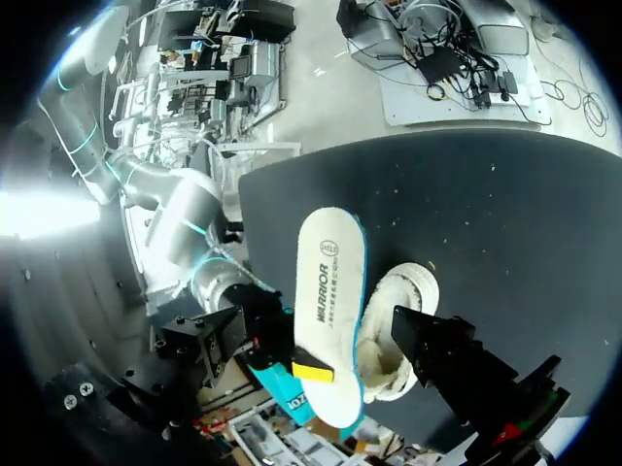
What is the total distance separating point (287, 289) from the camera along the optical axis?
0.535 m

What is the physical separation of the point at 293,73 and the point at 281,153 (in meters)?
0.733

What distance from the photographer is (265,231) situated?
548mm

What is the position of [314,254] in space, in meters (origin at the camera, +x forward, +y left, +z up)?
(0.161, 0.002, -0.013)

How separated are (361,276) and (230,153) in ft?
4.370

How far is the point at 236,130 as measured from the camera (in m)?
2.269

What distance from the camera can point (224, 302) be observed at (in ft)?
0.809

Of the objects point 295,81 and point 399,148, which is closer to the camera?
point 399,148

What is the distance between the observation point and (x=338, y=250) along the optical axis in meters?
0.144

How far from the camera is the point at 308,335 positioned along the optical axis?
0.175 m

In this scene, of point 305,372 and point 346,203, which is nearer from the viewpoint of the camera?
point 305,372

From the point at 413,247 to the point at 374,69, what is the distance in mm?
970

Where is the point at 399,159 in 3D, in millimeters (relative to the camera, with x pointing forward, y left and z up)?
(220, -100, 95)

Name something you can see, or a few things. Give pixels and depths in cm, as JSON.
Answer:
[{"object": "insole", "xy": [329, 311], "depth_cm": 15.5}, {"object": "shoe", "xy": [407, 292], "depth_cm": 20.3}]

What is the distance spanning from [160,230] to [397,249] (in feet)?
1.127

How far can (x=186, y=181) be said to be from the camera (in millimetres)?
260

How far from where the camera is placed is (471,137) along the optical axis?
145mm

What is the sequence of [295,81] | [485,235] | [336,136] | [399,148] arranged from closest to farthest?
[485,235] → [399,148] → [336,136] → [295,81]
